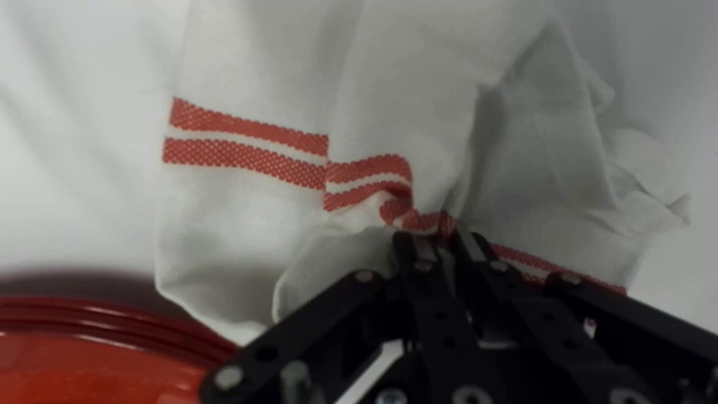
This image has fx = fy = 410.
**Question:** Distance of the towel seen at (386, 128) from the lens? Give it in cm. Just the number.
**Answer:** 14.7

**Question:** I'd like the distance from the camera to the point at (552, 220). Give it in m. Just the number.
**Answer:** 0.165

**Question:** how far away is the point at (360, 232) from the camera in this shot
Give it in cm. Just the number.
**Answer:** 15.9

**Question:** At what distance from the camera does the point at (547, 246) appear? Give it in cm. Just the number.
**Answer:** 16.7

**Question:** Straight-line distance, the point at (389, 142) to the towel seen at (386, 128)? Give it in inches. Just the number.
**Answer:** 0.2

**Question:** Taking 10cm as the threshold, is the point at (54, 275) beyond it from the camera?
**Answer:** Yes.

